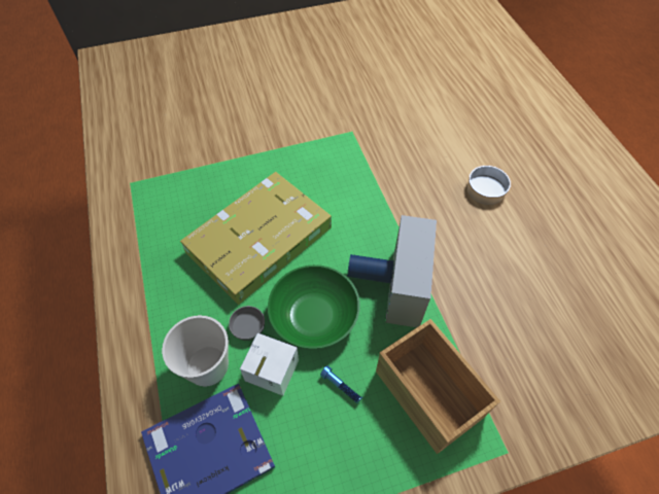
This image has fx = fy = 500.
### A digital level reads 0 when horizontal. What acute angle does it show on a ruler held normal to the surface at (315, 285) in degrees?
About 49 deg

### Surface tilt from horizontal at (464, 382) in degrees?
About 90 deg

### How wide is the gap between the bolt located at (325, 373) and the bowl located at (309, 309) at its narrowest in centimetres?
About 2.8 cm

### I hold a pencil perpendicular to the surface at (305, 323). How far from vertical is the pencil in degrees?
About 0 deg

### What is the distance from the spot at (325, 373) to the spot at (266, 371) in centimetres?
About 8.9 cm

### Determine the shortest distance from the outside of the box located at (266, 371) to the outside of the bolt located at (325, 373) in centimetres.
About 3.9 cm

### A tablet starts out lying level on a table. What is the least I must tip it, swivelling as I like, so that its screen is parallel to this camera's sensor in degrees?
About 33 deg

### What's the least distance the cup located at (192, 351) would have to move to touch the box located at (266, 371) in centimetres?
About 2.3 cm

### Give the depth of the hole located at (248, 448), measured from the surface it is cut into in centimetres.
About 0.6 cm

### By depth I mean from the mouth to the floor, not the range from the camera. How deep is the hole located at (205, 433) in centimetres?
About 0.3 cm

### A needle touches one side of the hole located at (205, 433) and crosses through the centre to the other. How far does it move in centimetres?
About 2.8 cm

